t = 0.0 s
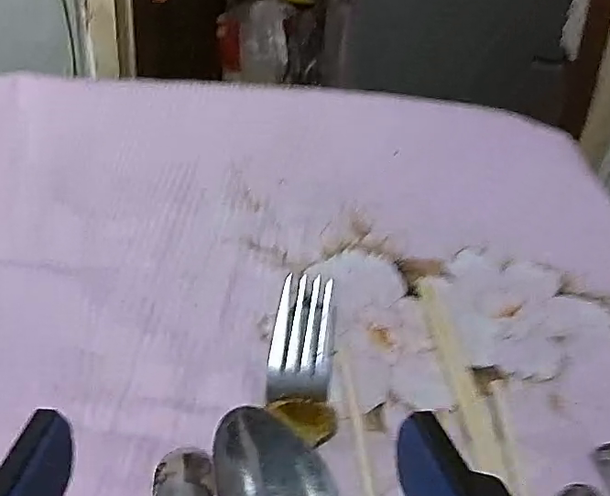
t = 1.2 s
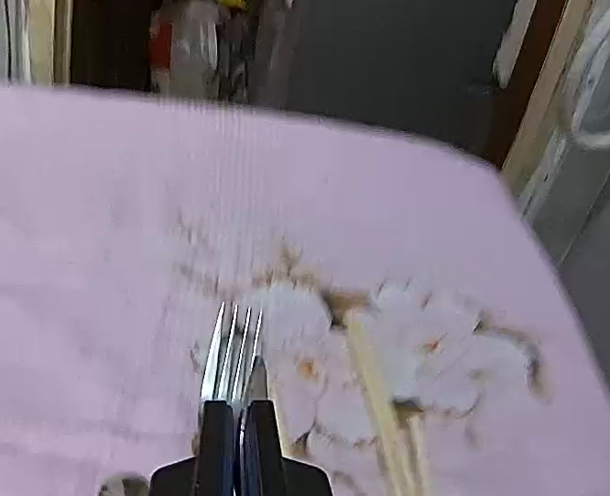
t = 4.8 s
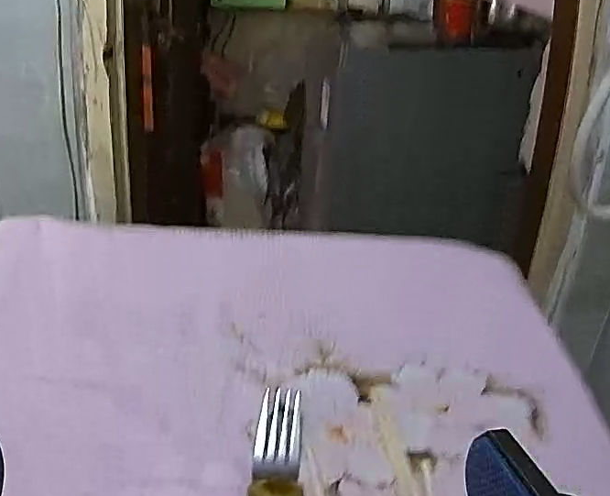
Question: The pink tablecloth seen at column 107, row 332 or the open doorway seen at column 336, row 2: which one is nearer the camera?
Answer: the pink tablecloth

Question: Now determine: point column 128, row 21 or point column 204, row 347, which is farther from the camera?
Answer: point column 128, row 21

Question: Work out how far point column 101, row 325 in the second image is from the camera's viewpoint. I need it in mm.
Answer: 251 mm

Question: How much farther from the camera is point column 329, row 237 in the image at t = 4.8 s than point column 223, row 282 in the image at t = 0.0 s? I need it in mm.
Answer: 255 mm

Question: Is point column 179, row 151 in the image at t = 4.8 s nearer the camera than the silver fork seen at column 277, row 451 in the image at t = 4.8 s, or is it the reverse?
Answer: the silver fork seen at column 277, row 451 in the image at t = 4.8 s

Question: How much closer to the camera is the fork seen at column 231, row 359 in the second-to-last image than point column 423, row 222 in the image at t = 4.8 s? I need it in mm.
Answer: 967 mm

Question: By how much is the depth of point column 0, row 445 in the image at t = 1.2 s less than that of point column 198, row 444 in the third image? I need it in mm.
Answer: 111 mm

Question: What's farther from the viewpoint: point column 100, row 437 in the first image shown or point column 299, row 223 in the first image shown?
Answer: point column 299, row 223 in the first image shown

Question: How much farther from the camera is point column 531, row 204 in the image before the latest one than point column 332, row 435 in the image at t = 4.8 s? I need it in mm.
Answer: 505 mm

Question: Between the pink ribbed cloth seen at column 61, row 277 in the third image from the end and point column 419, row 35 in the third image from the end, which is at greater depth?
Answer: point column 419, row 35 in the third image from the end

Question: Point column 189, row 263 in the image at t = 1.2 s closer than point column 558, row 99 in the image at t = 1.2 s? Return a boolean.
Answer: true

